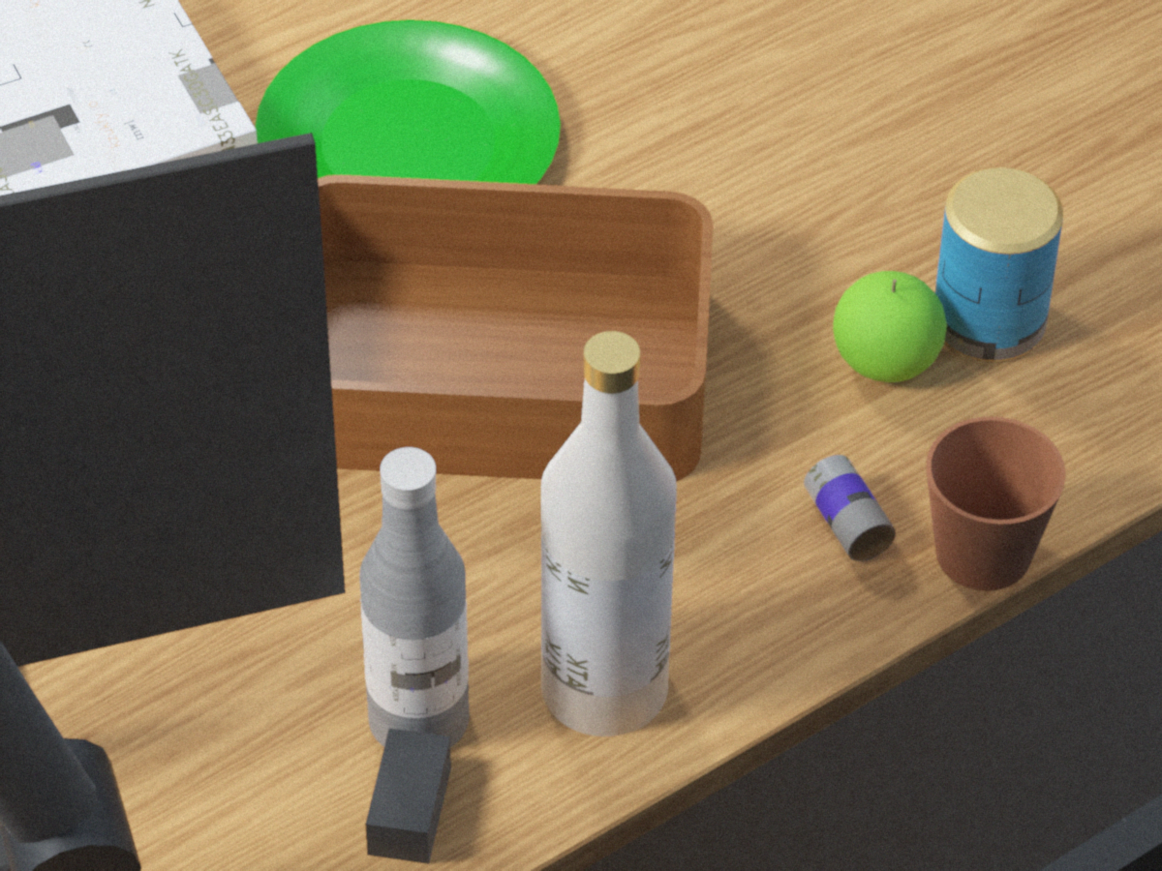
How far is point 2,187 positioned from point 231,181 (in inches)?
22.52

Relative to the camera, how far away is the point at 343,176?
2376 millimetres

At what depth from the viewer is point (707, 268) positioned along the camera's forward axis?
232.6 centimetres

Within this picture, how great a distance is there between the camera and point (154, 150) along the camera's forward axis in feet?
7.95

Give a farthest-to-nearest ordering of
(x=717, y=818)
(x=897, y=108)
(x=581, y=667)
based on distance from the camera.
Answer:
(x=717, y=818)
(x=897, y=108)
(x=581, y=667)

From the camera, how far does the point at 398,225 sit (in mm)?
2400

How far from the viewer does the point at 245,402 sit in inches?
78.54

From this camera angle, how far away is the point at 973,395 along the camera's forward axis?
7.751 feet

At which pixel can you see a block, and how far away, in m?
(408, 795), 2.120 m

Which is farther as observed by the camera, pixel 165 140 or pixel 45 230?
pixel 165 140

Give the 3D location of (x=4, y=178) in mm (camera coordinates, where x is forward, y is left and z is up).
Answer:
(2406, 376, 167)

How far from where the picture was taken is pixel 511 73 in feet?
8.29

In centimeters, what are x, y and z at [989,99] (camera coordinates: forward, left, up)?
(253.6, -28.0, 23.1)

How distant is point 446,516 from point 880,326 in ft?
0.98

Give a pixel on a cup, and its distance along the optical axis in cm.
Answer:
(992, 498), 228.3 cm

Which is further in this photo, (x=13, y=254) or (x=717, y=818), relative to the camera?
(x=717, y=818)

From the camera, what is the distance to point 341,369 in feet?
7.77

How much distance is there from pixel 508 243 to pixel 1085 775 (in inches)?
33.44

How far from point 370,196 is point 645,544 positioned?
0.42 metres
